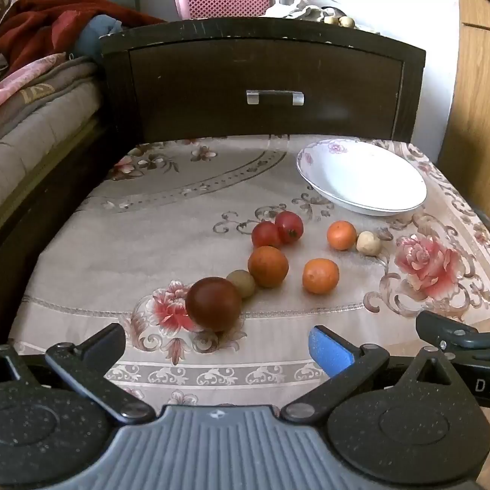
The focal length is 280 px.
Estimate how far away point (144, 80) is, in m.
0.352
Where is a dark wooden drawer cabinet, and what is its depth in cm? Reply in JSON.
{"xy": [267, 75], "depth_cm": 34.0}
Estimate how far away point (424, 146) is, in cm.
70.8
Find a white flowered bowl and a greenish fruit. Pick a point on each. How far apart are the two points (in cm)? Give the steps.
White flowered bowl: pixel (399, 196), depth ≈ 28.9 cm
Greenish fruit: pixel (242, 283), depth ≈ 21.5 cm
Difference across the image ≈ 23.1 cm
Depth difference = 28.9 − 21.5 = 7.4 cm
Straight-line distance = √(difference across the image² + depth difference²) = √(23.1² + 7.4²) = 24.3 cm
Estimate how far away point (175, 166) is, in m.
0.381
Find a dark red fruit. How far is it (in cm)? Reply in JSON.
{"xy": [213, 303], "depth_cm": 18.8}
